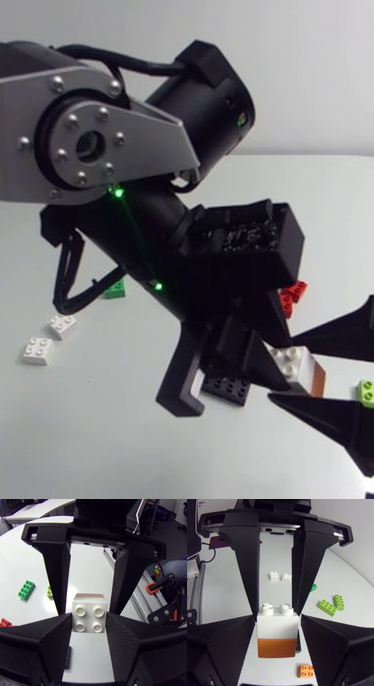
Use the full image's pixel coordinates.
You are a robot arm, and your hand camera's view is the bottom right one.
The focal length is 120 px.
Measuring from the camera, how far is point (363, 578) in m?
0.634

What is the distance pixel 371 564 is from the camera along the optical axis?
57.1cm

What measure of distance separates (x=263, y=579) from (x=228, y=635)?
1.322 ft

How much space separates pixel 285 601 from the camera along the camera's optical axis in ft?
1.274

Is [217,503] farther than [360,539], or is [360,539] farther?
[217,503]

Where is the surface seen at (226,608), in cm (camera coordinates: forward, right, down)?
(32.7, -16.2, 4.9)

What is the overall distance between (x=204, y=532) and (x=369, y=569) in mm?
829

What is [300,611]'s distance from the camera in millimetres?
98

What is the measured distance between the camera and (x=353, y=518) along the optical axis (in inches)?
22.88

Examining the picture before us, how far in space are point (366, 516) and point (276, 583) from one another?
2.351ft

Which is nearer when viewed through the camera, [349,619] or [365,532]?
[349,619]

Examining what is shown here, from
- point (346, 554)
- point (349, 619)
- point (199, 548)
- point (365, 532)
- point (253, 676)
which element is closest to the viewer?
point (253, 676)

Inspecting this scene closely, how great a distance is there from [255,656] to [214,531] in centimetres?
26.1

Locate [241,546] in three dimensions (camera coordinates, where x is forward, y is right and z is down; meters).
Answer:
(0.077, -0.028, -0.032)

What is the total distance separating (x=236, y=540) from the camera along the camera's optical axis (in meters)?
0.075

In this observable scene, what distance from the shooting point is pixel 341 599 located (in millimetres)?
412

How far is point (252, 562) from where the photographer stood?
0.081 meters
